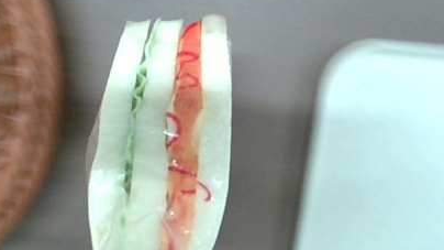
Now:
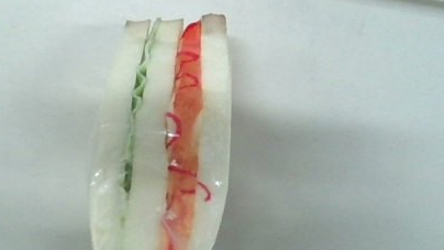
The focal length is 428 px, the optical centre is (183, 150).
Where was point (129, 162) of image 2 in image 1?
moved
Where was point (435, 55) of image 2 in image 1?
out of view
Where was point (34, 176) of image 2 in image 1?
[379, 225]
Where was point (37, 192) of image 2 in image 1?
[379, 236]
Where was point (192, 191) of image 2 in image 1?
moved
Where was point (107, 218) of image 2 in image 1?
moved
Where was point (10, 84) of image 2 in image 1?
[371, 156]
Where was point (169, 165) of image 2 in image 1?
moved
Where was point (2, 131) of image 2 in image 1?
[359, 192]
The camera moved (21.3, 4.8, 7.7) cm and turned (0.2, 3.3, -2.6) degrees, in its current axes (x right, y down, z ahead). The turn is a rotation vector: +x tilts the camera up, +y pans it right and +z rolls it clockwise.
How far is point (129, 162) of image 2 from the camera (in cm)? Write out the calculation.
Match in image 1: it moved, so can't triangulate
Depth ~ 14.5 cm
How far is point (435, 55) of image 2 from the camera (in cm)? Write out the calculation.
Match in image 1: out of view, so can't triangulate
Depth ~ 23.7 cm
